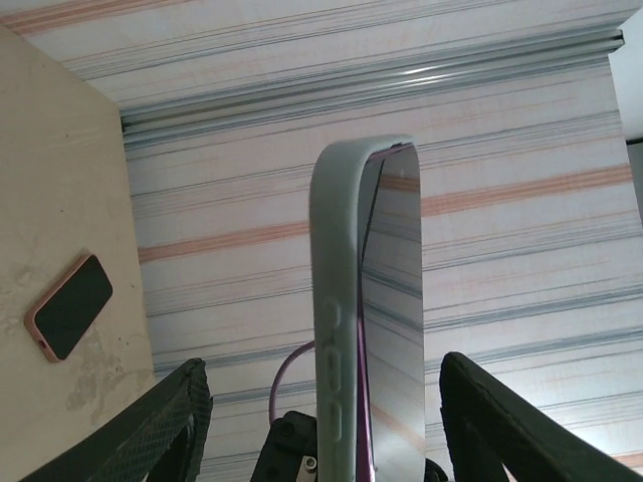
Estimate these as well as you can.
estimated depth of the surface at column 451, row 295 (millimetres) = 742
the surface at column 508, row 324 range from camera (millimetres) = 735
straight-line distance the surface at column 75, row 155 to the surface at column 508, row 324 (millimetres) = 785
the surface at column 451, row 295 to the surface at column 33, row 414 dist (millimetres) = 652
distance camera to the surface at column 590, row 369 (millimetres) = 726
